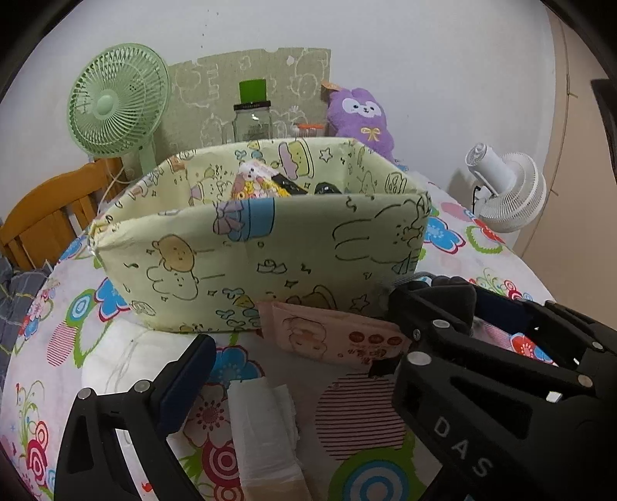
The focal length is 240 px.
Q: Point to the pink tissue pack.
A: (332, 339)
